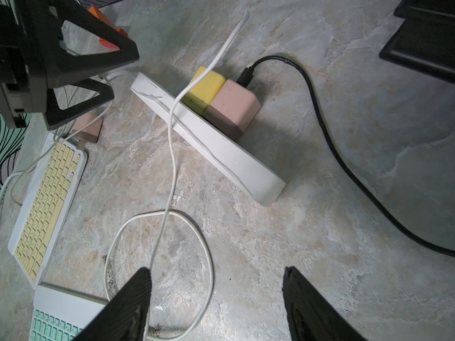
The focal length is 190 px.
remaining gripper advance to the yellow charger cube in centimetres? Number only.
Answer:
15.7
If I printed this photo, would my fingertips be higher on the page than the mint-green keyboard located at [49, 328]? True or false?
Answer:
true
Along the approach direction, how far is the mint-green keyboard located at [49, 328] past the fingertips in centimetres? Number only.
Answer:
10.1
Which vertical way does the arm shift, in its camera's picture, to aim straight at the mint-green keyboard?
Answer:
down
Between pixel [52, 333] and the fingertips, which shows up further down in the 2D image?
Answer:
pixel [52, 333]
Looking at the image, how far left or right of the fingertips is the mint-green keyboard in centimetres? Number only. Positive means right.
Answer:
-26.0
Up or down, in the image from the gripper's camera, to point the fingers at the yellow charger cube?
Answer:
up
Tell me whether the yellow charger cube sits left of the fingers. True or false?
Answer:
true
